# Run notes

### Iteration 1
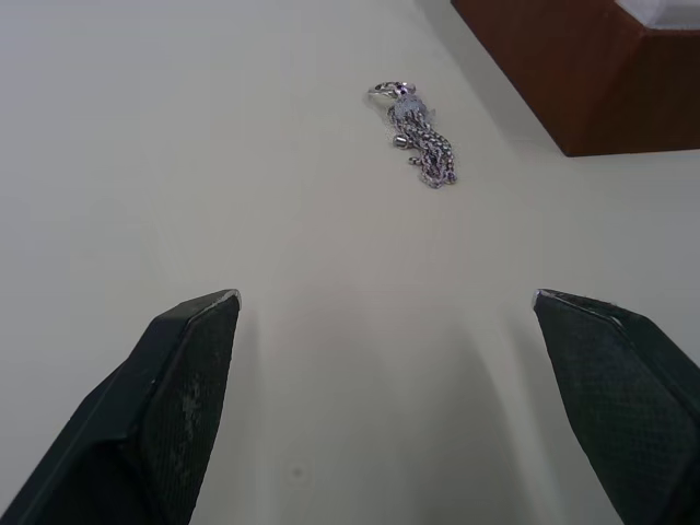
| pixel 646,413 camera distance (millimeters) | 64 |
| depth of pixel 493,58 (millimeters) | 216 |
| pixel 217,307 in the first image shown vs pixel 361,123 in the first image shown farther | pixel 361,123 in the first image shown |
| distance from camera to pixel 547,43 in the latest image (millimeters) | 176 |

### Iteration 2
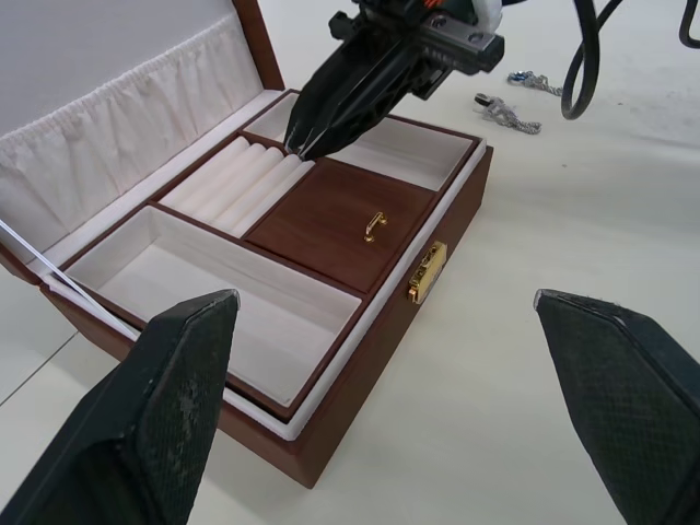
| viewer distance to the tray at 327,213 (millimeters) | 235 |
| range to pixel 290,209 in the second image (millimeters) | 241 |
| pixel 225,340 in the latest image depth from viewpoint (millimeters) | 90 |

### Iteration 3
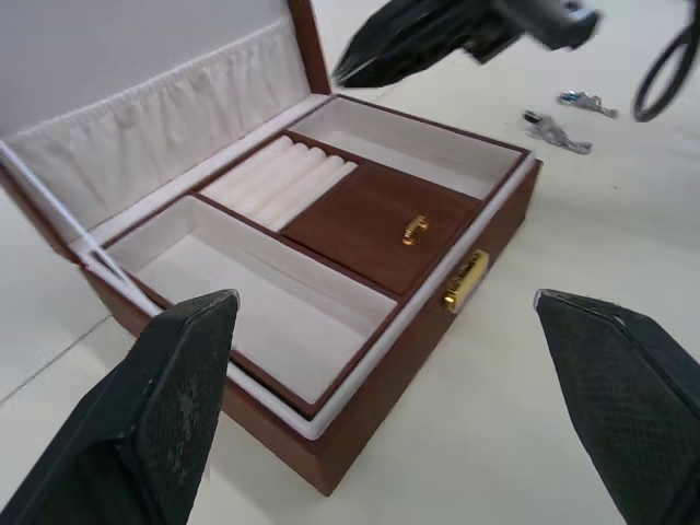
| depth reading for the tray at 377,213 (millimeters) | 230 |
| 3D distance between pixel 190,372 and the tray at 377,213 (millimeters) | 171 |
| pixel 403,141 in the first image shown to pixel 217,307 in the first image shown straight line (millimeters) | 113 |
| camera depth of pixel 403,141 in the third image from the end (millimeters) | 171 |
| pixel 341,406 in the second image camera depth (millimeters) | 187 |
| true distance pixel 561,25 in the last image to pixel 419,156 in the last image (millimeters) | 158 |
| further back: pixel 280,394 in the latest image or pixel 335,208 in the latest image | pixel 335,208 in the latest image |
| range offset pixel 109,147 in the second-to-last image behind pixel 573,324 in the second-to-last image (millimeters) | 172 |
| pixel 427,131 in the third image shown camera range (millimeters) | 304 |
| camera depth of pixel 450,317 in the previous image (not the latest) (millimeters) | 254 |
